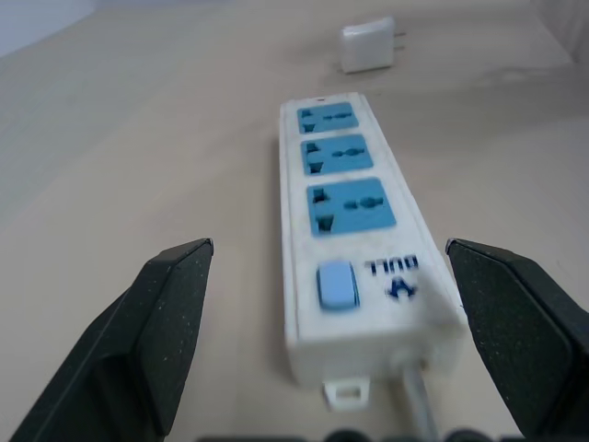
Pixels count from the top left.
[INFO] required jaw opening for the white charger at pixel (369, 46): 0.048 m
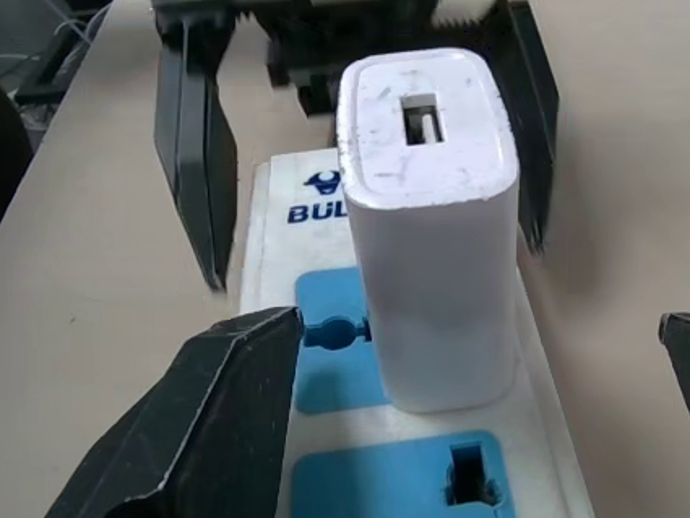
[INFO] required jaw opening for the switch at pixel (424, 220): 0.023 m
